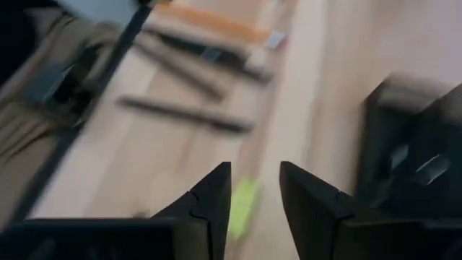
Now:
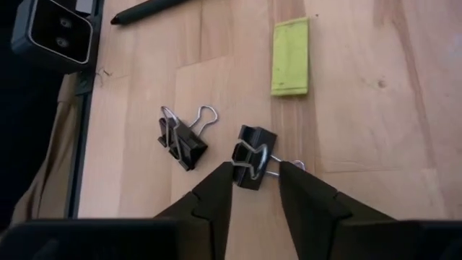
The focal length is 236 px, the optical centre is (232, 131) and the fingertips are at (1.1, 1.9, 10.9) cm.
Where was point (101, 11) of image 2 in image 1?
[106, 81]
